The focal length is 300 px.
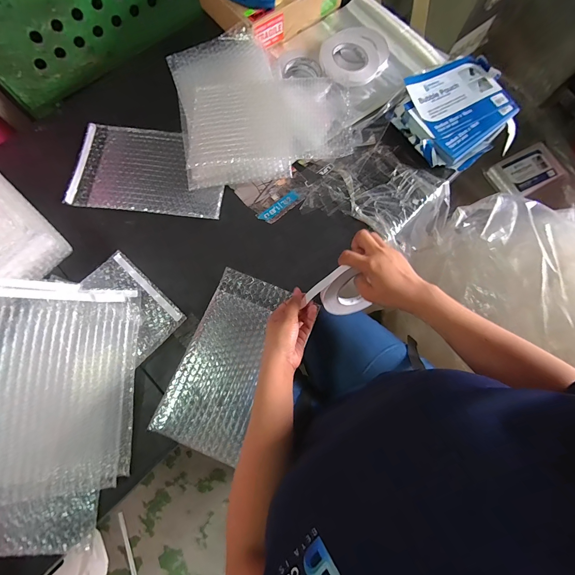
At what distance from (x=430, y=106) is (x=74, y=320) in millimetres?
782

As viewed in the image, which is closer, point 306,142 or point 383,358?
point 383,358

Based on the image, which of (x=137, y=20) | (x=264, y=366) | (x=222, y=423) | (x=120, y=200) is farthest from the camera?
(x=137, y=20)

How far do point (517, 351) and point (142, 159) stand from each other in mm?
703

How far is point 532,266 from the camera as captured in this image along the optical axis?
1.847ft

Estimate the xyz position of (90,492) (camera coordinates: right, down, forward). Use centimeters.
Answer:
(-30.2, 31.4, 45.7)

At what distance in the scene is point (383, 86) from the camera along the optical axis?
658 mm

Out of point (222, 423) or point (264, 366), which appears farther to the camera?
point (222, 423)

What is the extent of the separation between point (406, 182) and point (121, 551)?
1.50 metres

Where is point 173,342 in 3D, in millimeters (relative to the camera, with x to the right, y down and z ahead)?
(-203, 97, 531)

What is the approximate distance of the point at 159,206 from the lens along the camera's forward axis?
58.4 cm

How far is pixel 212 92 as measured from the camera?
1.909 feet

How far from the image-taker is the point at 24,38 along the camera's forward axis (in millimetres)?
626

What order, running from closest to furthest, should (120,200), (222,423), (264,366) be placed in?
1. (264,366)
2. (222,423)
3. (120,200)

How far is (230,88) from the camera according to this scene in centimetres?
58.0

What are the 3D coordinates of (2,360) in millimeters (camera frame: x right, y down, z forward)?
(-408, 105, 428)

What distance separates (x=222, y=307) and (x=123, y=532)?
112.4cm

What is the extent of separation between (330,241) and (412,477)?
0.40 metres

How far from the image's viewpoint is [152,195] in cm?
59.0

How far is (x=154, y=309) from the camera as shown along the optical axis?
0.53 m

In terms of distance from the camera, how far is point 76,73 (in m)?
0.73

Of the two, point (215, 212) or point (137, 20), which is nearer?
point (215, 212)

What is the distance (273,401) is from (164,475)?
1.04 m
